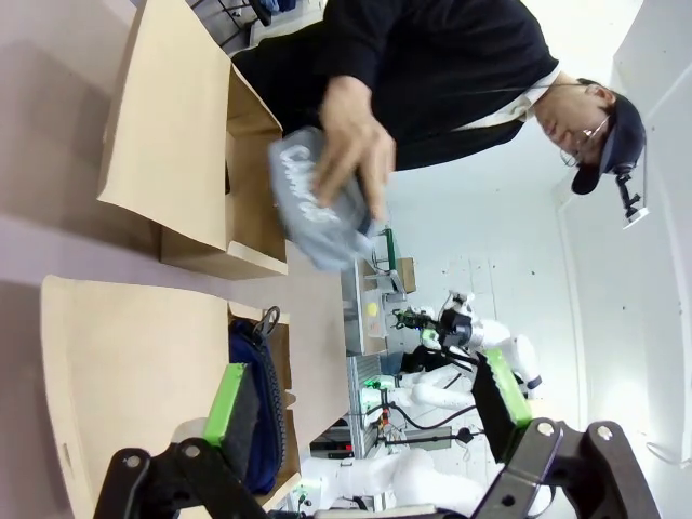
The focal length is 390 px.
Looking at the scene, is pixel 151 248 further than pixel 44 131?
Yes

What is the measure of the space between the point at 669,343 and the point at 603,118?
251.4cm

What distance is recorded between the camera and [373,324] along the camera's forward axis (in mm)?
2283

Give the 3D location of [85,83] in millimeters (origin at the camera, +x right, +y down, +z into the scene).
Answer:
(-254, -177, 294)

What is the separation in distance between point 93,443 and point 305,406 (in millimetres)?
630

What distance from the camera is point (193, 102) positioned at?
33.3cm

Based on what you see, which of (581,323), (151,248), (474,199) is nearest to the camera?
(151,248)

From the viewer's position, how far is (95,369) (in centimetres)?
22.8

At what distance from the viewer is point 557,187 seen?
3665 millimetres

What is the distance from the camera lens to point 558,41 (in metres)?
2.22

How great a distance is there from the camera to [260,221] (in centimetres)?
57.7

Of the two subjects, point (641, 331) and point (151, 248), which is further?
point (641, 331)

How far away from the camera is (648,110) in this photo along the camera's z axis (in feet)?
6.90

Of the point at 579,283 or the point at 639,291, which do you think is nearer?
the point at 639,291

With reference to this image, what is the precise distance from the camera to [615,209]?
2.73 m

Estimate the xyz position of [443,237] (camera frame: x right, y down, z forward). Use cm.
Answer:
(95.5, -27.4, 374.7)

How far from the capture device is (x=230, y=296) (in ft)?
1.83

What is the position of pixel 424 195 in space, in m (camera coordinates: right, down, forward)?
(0.788, -0.706, 3.855)

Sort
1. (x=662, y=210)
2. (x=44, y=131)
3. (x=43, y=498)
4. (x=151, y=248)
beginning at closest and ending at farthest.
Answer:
1. (x=43, y=498)
2. (x=44, y=131)
3. (x=151, y=248)
4. (x=662, y=210)

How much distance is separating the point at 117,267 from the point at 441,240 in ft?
11.82

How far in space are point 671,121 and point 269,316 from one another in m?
2.90

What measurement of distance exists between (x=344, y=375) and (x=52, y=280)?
1.02 meters

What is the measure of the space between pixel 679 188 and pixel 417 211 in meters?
2.46
